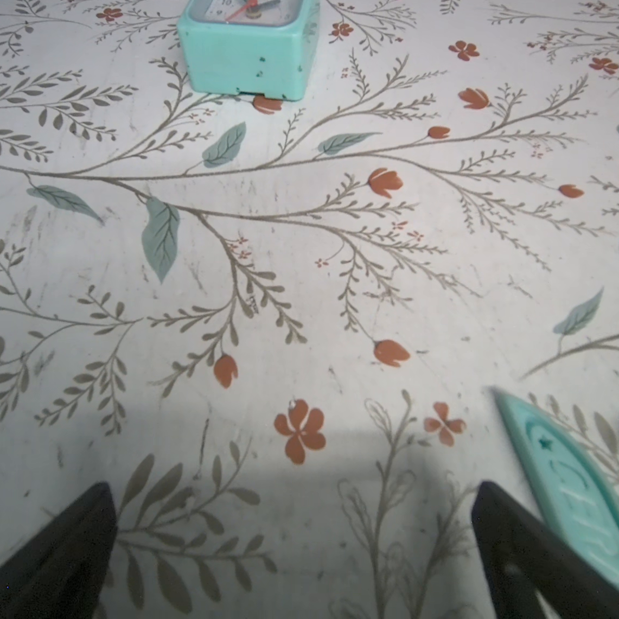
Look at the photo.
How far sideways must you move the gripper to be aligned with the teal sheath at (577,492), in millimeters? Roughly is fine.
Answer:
For the teal sheath at (577,492): 80 millimeters right.
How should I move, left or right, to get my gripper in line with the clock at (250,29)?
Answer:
Left!
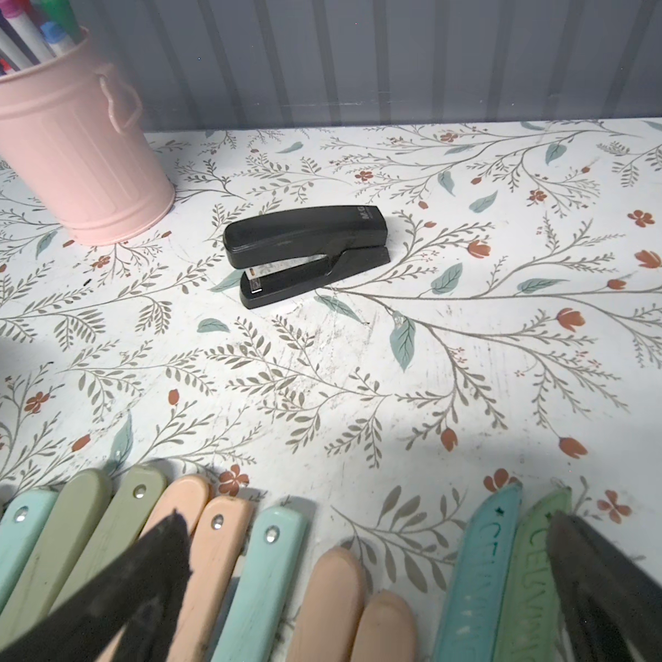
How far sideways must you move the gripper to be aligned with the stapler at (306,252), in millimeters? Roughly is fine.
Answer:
For the stapler at (306,252): 45 millimeters left.
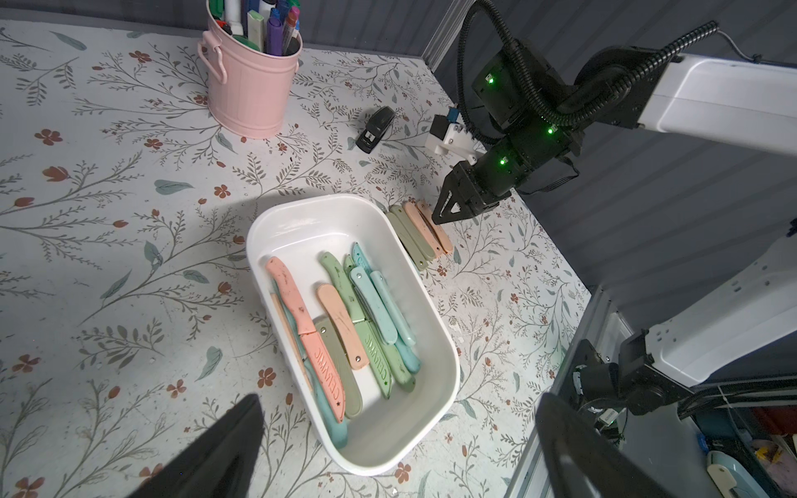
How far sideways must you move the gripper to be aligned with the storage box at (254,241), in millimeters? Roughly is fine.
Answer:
For the storage box at (254,241): 132 millimeters left.
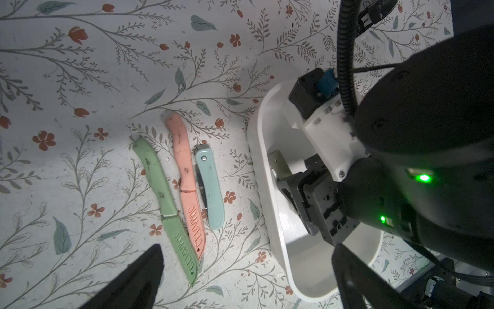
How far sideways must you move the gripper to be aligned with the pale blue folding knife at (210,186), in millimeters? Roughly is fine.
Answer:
For the pale blue folding knife at (210,186): 46 millimeters left.
